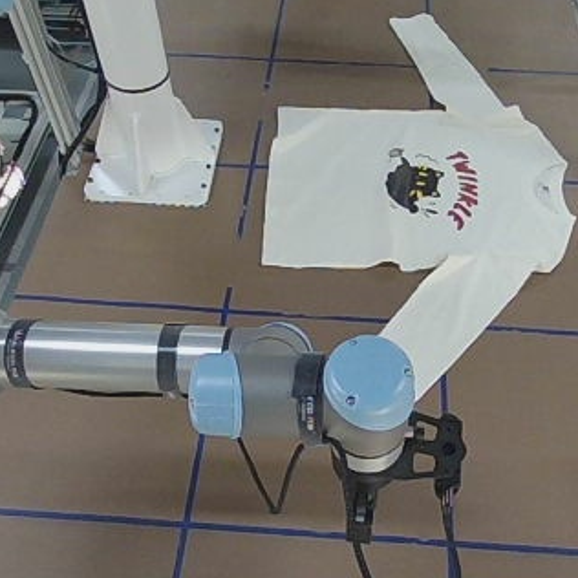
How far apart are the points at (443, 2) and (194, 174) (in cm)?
94.9
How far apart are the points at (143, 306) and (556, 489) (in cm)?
78.3
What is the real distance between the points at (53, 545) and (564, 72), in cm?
155.9
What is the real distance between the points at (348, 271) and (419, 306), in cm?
15.6
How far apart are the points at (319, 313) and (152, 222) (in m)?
0.41
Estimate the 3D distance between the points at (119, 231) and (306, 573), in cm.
77.7
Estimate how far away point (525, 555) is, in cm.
99.4
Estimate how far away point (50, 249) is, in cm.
133.3
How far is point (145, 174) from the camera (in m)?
1.39
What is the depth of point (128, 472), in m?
1.07
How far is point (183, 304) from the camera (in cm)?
125.9
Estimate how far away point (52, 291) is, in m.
1.27
